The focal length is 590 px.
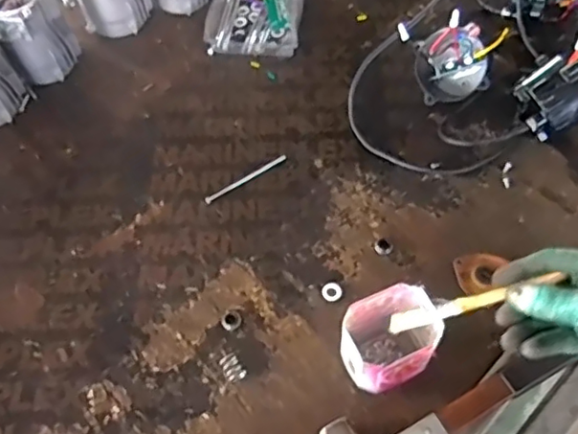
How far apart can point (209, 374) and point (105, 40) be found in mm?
577

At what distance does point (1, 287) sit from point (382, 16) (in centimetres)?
69.2

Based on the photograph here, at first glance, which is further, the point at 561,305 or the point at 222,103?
the point at 222,103

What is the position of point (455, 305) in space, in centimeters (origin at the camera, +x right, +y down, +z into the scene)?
(15.0, 7.9, 52.6)

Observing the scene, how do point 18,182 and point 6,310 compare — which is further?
point 18,182

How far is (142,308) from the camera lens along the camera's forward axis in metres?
0.704

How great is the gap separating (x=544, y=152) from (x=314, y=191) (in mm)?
317

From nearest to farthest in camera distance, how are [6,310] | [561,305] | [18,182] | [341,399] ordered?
[561,305]
[341,399]
[6,310]
[18,182]

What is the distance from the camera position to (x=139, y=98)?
875mm

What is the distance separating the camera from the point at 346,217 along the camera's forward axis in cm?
75.8

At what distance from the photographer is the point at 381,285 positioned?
0.704 meters

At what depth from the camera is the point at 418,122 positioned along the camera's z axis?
2.716ft

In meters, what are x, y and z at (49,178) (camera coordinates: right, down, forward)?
(-0.330, -0.053, 0.806)

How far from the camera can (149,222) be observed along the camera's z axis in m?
0.765

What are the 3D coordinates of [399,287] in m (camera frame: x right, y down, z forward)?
(0.114, 0.073, 0.604)

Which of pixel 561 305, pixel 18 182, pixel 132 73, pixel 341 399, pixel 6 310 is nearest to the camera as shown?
pixel 561 305

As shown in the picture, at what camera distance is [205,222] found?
76.0 cm

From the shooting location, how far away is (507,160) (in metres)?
0.788

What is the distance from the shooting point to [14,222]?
77.4 cm

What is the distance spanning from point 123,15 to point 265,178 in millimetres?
363

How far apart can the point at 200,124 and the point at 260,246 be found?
8.80 inches

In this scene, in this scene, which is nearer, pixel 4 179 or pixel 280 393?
pixel 280 393

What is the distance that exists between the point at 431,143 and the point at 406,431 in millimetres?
390
